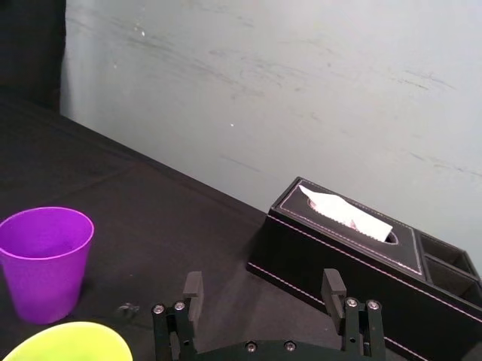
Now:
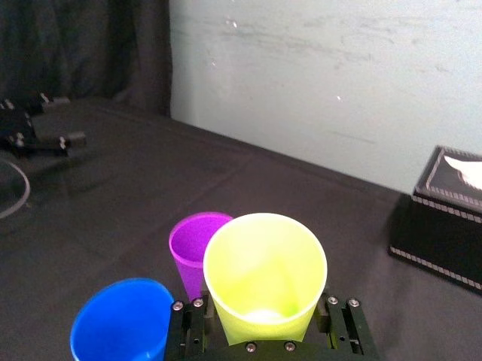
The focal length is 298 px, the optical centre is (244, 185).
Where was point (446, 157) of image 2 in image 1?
[301, 186]
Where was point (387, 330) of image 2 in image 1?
[230, 337]
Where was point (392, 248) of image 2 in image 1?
[249, 263]
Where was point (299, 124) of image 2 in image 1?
[193, 143]
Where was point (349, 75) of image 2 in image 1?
[243, 106]
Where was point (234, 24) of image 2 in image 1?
[142, 33]
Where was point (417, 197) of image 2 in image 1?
[271, 215]
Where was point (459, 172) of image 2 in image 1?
[309, 199]
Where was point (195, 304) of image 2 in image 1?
on the gripper
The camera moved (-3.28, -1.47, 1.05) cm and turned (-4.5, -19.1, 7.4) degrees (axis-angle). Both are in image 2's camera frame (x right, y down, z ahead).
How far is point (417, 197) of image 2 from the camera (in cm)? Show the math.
Same point in image 1: (271, 215)
Lens distortion: small
Without the rotation = (271, 215) rotated by (4.5, 19.1, -7.4) degrees = (380, 182)
Disparity in x = 380 - 417 = -37 px
Pixels from centre = 380 - 244 = 136 px
Depth = (focal length · move right - pixels from centre · move ahead) / disparity = (298 · (-3.28) - 136 · 1.05) / (-37) = (-977.44 - 142.8) / (-37) = -1120.24 / (-37) = 30.3 cm
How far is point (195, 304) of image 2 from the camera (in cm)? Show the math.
Same point in image 1: it moves with the camera, so can't triangulate
Depth ≈ 15.3 cm
